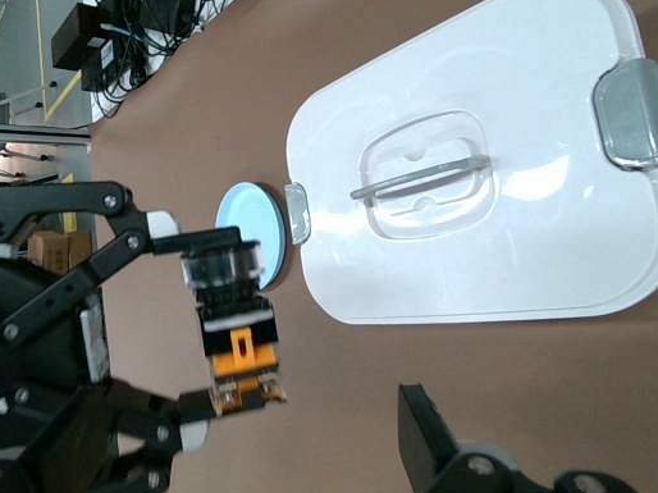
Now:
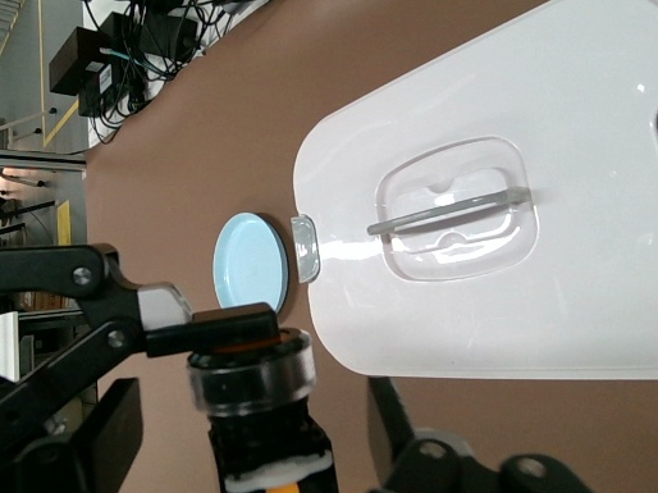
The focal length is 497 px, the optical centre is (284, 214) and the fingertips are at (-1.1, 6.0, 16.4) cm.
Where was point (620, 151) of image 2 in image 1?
[563, 123]
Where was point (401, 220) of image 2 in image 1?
[381, 185]
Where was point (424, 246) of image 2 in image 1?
[401, 208]
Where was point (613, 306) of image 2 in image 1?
[555, 256]
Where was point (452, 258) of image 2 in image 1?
[425, 218]
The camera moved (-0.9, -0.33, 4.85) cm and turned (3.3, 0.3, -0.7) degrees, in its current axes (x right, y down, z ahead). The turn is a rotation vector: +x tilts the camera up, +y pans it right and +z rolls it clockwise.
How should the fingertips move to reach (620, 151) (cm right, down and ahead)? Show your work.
Match in image 1: (563, 123)
Lens distortion: small
Corrected for the turn = (563, 123) rotated by (-3.3, -0.3, 0.7) degrees = (558, 156)
Shift in x = 558 − 620 = -62 px
Pixels from centre = 558 − 284 = 274 px
Depth = (focal length × move right − pixels from centre × move ahead) / shift = (497 × (-0.9) − 274 × 4.85) / (-62) = (-447.3 − 1328.9) / (-62) = -1776.2 / (-62) = 28.6 cm
Right of the camera ≈ 19.5 cm
Down from the camera ≈ -3.7 cm
From the fingertips = (right, down, depth) − fingertips = (19.5, -3.7, 28.6) − (-1.1, 6.0, 16.4) = (20.6, -9.7, 12.2) cm
Between the fingers? no
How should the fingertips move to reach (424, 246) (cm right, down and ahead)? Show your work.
Match in image 1: (401, 208)
Lens distortion: small
Corrected for the turn = (401, 208) rotated by (-3.3, -0.3, 0.7) degrees = (398, 238)
Shift in x = 398 − 424 = -26 px
Pixels from centre = 398 − 284 = 114 px
Depth = (focal length × move right − pixels from centre × move ahead) / shift = (497 × (-0.9) − 114 × 4.85) / (-26) = (-447.3 − 552.9) / (-26) = -1000.2 / (-26) = 38.5 cm
Right of the camera = (x − centre x) × depth / focal length = (424 − 284) × 38.5 / 497 = 10.8 cm
Down from the camera = (y − centre y) × depth / focal length = (246 − 214) × 38.5 / 497 = 2.5 cm
From the fingertips = (right, down, depth) − fingertips = (10.8, 2.5, 38.5) − (-1.1, 6.0, 16.4) = (11.9, -3.5, 22.1) cm
Between the fingers? no
